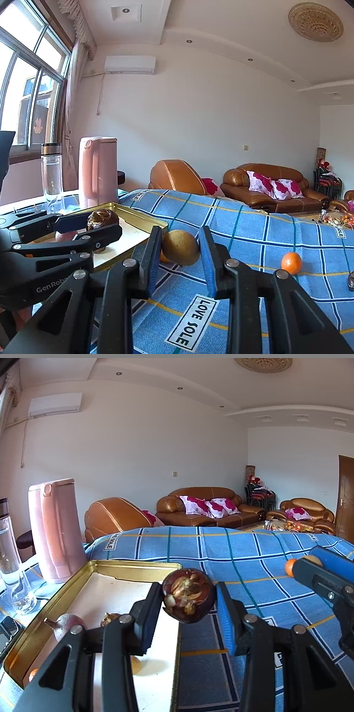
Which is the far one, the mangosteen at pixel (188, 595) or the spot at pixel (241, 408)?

Given the mangosteen at pixel (188, 595) and the spot at pixel (241, 408), the farther one from the lens is the spot at pixel (241, 408).

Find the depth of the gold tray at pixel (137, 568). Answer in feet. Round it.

The scene depth at the gold tray at pixel (137, 568) is 1ft.

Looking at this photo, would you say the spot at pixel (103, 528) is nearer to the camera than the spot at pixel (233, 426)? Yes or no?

Yes.

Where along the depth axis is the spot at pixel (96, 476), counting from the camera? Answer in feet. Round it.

The spot at pixel (96, 476) lies at roughly 7ft from the camera.

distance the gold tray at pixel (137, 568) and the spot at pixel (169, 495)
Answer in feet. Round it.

In the real scene, the gold tray at pixel (137, 568) and the spot at pixel (169, 495) are separated by 8ft, point to point.

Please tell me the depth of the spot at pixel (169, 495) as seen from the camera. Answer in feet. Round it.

The distance between the lens and the spot at pixel (169, 495) is 9ft.

